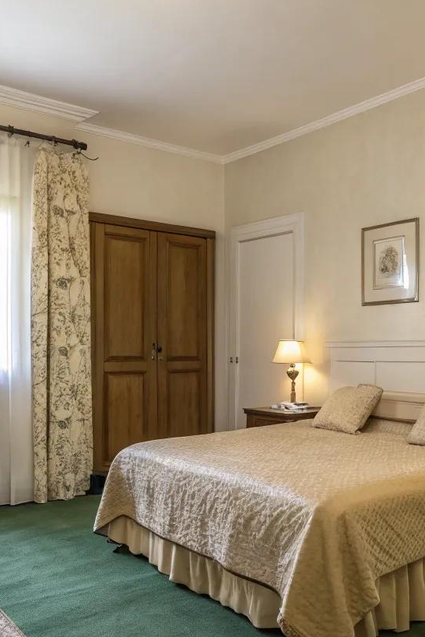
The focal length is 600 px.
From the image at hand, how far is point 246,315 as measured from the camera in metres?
5.80

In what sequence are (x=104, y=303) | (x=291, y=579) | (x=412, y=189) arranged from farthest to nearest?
1. (x=104, y=303)
2. (x=412, y=189)
3. (x=291, y=579)

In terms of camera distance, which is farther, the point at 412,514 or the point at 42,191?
the point at 42,191

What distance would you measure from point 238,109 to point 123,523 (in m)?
3.29

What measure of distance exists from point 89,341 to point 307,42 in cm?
271

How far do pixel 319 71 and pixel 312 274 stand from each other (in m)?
1.61

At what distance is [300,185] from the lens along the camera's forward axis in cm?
524

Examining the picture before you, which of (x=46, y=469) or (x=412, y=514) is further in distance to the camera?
(x=46, y=469)

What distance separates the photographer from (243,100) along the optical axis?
471 centimetres

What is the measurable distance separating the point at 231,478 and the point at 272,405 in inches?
109

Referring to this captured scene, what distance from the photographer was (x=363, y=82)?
4.31 metres

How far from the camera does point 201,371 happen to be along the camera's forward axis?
5843 mm

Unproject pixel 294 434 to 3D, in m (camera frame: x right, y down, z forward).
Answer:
(0.53, 0.74, 3.70)

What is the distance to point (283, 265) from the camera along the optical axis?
5.37 m

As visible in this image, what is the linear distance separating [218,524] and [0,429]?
256 centimetres

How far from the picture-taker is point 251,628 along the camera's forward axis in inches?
94.3

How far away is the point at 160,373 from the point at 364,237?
2.21m

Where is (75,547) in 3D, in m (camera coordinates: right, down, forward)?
(-0.79, 1.35, 3.51)

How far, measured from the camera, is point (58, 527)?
3927 millimetres

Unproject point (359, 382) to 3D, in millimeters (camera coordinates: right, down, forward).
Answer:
(1159, 509, 4565)

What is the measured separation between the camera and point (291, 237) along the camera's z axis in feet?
17.4

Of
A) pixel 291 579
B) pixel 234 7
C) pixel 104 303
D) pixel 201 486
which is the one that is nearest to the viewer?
pixel 291 579

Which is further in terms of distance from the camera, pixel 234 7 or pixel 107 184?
pixel 107 184
